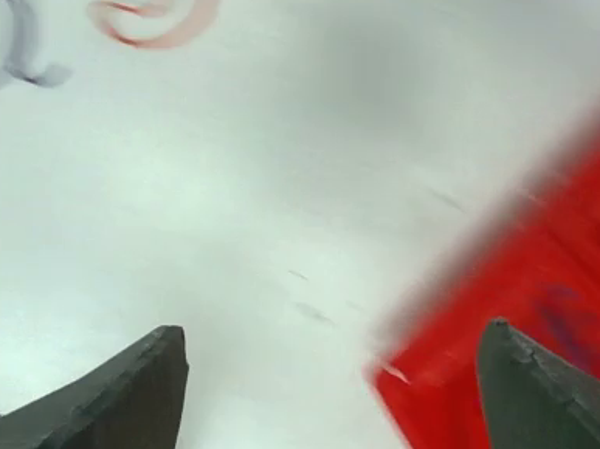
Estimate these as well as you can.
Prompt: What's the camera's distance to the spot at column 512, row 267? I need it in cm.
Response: 30.8

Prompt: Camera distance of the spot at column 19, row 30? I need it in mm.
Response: 331

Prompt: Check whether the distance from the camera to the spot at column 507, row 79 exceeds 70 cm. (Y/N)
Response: N

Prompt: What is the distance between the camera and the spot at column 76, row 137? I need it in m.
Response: 0.346

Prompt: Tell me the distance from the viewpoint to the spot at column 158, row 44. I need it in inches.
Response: 12.8

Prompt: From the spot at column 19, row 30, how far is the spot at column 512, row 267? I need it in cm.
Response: 26.0

